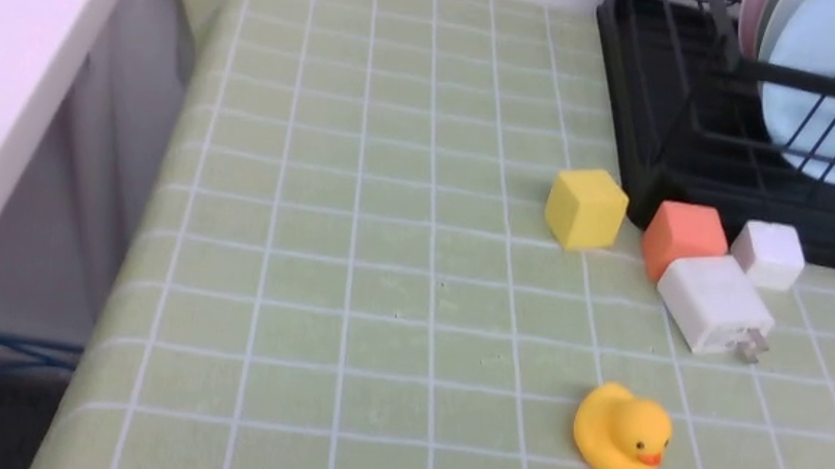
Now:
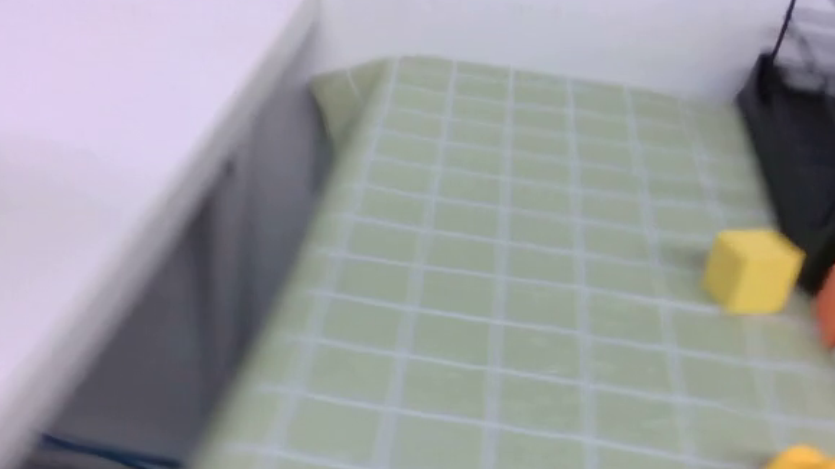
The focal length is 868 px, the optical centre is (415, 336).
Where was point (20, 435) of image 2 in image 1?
out of view
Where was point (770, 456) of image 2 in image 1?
[589, 390]
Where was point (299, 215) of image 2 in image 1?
[164, 111]
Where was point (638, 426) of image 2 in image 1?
[475, 365]
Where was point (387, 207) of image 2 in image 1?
[247, 135]
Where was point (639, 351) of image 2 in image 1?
[482, 289]
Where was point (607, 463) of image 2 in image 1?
[446, 403]
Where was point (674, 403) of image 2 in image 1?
[509, 341]
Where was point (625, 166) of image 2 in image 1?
[484, 88]
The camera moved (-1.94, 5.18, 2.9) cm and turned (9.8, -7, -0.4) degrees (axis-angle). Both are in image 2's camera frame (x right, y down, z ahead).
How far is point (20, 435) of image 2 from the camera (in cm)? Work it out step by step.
Same point in image 1: out of view, so can't triangulate
Depth by eye ≈ 36.5 cm
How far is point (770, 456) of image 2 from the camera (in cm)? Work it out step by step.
Same point in image 1: (589, 390)
Lens distortion: small
Without the rotation = (589, 390) rotated by (-9.8, 7, 0.4) degrees = (708, 548)
Shift in y = 548 − 456 = 92 px
Pixels from centre = 548 − 336 = 212 px
Depth = (focal length × move down − pixels from centre × move ahead) / shift = (868 × 5.18 − 212 × 2.9) / 92 = (4496.24 − 614.8) / 92 = 3881.44 / 92 = 42.2 cm
